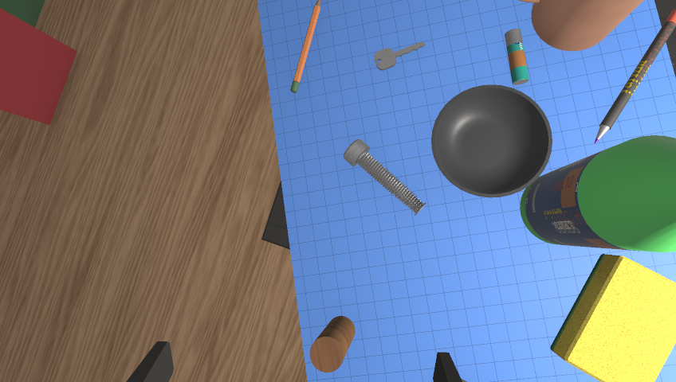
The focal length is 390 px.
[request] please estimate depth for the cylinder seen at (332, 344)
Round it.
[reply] around 30 centimeters
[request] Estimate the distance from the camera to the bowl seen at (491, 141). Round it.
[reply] around 37 centimeters
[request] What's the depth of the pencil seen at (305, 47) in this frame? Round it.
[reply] around 40 centimeters
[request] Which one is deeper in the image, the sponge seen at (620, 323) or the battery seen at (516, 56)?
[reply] the battery
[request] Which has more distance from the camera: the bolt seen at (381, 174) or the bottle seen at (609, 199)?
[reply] the bolt
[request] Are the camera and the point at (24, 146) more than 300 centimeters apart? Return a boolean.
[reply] false
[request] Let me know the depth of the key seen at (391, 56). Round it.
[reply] around 39 centimeters
